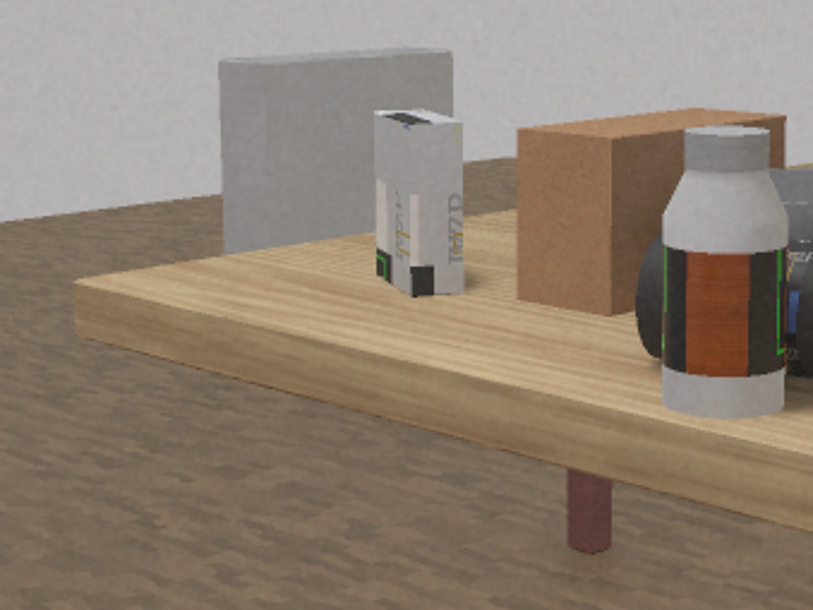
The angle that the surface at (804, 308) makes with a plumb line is 13°.
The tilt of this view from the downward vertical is 78°.
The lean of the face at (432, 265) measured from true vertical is 0°.
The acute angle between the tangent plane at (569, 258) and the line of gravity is 0°.
